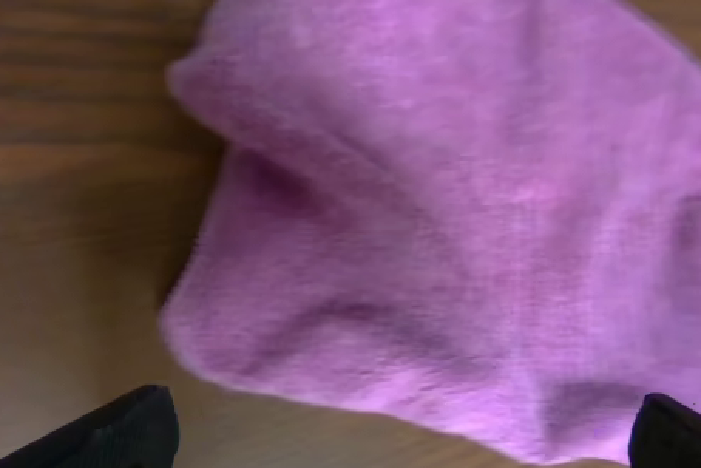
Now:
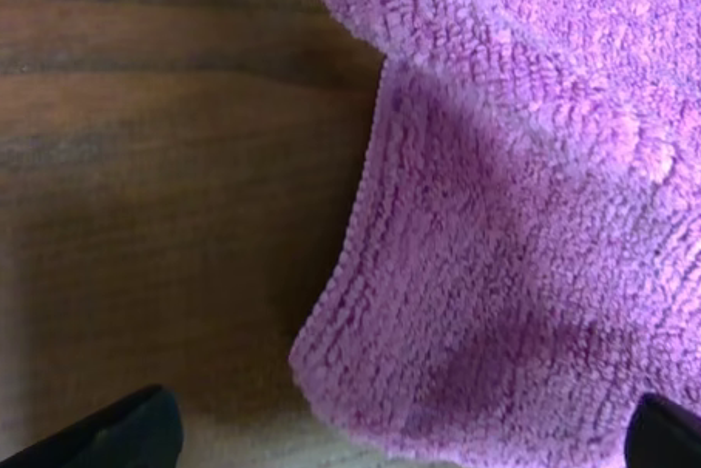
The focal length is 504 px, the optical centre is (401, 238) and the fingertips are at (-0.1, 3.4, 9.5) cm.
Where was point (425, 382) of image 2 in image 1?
[254, 341]
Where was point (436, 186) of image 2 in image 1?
[261, 215]
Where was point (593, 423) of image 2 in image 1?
[365, 361]
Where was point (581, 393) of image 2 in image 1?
[358, 342]
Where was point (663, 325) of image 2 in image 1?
[416, 300]
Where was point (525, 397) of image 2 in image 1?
[321, 347]
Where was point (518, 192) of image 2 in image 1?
[320, 219]
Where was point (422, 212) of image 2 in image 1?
[247, 230]
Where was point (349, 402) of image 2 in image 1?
[199, 350]
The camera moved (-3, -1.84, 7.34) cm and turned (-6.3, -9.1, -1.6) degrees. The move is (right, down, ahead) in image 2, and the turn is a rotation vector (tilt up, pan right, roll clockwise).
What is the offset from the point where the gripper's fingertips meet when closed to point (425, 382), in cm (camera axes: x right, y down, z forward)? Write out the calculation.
Match in image 1: (254, 341)
Lens distortion: small
Without the rotation = (254, 341) rotated by (6.3, 9.1, 1.6) degrees = (337, 279)
Disparity in y = 279 - 382 = -103 px
Pixels from centre = 279 - 238 = 41 px
Depth = (focal length * move down - pixels from centre * move ahead) / disparity = (504 * (-1.84) - 41 * 7.34) / (-103) = (-927.36 - 300.94) / (-103) = -1228.3 / (-103) = 11.9 cm
Right of the camera = (x - centre x) * depth / focal length = (425 - 401) * 11.9 / 504 = 0.6 cm
Down from the camera = (y - centre y) * depth / focal length = (382 - 238) * 11.9 / 504 = 3.4 cm
Offset = (right, down, depth) - fingertips = (0.6, 3.4, 11.9) - (-0.1, 3.4, 9.5) = (0.7, 0.0, 2.4) cm
Would the fingertips close on that exact spot? no
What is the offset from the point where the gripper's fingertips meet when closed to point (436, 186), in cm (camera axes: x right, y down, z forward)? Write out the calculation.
Match in image 1: (261, 215)
Lens distortion: small
Without the rotation = (261, 215) rotated by (6.3, 9.1, 1.6) degrees = (345, 158)
Disparity in x = 345 - 436 = -91 px
Pixels from centre = 345 - 401 = -56 px
Depth = (focal length * move right - pixels from centre * move ahead) / disparity = (504 * (-3) - (-56) * 7.34) / (-91) = (-1512 - (-411.04)) / (-91) = -1100.96 / (-91) = 12.1 cm
Right of the camera = (x - centre x) * depth / focal length = (436 - 401) * 12.1 / 504 = 0.8 cm
Down from the camera = (y - centre y) * depth / focal length = (186 - 238) * 12.1 / 504 = -1.2 cm
Offset = (right, down, depth) - fingertips = (0.8, -1.2, 12.1) - (-0.1, 3.4, 9.5) = (0.9, -4.6, 2.6) cm
Would the fingertips close on that exact spot? no
